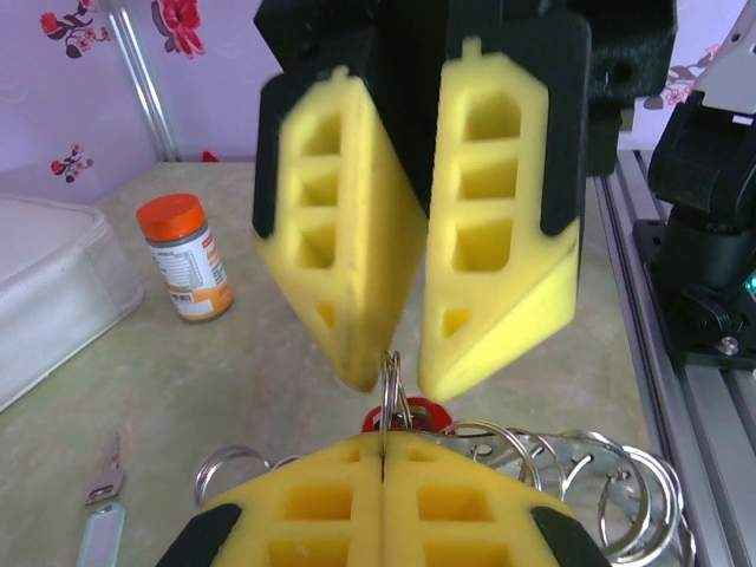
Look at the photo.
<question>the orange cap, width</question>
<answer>5.0 centimeters.</answer>
